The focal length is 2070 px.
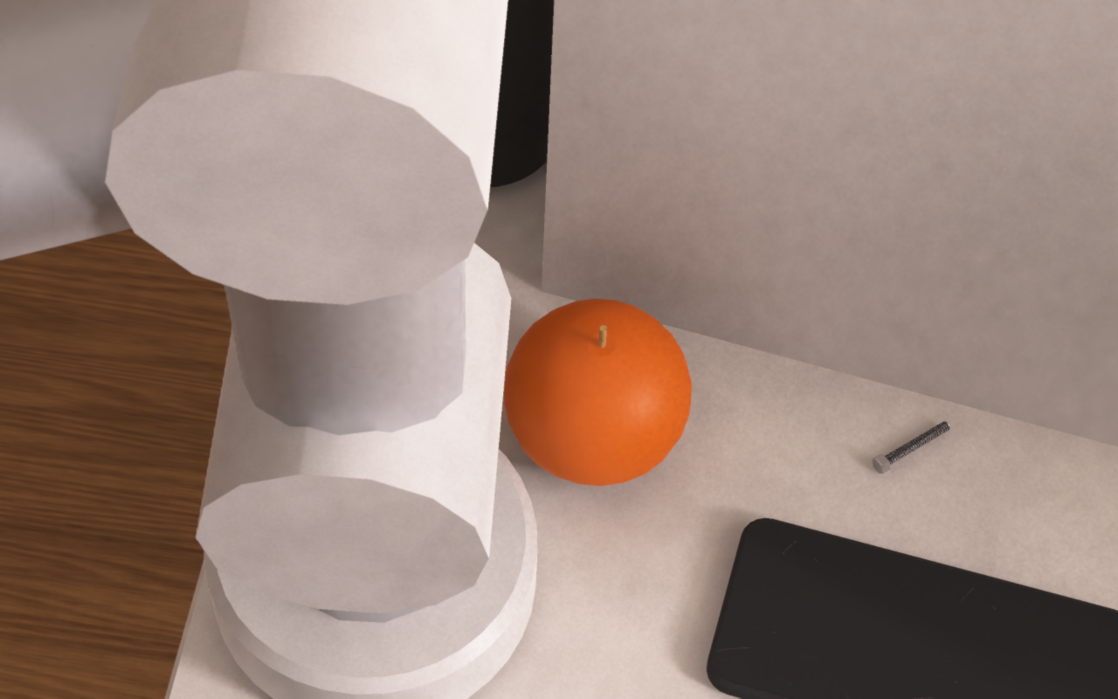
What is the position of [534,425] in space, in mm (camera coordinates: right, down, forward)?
(-8, 26, 712)

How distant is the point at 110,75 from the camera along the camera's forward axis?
0.461 metres

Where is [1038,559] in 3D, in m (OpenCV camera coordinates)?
(0.171, 0.075, 0.738)

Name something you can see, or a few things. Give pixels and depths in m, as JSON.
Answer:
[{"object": "bolt", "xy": [907, 447], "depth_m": 0.756}]

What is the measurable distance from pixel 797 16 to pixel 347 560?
21.4cm

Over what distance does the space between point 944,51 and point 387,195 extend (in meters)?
0.233

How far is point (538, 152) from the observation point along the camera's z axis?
81.0 cm

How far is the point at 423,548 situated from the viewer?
60.2cm

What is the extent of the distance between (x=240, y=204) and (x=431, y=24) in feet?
0.198

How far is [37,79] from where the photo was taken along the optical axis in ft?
1.520

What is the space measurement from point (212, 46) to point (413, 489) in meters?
0.176

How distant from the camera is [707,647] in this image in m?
0.715

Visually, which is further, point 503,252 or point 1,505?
point 1,505

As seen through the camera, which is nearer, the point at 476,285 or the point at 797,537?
the point at 476,285

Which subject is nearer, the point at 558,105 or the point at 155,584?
the point at 558,105

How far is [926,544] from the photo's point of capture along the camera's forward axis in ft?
2.427

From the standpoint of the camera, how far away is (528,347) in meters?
0.718

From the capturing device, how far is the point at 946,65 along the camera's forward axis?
630 millimetres
